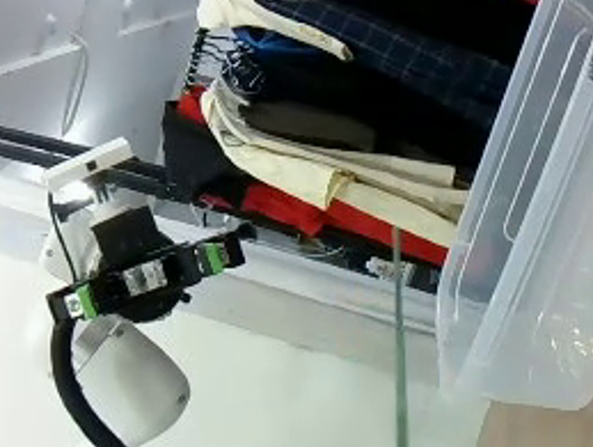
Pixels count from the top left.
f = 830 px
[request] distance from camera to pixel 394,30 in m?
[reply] 1.64 metres.
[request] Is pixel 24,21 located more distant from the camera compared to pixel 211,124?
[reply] Yes.
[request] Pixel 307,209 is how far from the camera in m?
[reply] 2.02 metres.
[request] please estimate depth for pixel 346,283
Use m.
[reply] 2.20 metres.
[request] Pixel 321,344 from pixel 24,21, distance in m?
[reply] 2.34 metres.
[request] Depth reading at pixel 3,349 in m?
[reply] 1.92 metres.
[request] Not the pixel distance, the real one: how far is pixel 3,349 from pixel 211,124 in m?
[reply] 0.74 metres.
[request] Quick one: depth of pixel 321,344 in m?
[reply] 1.87 metres.
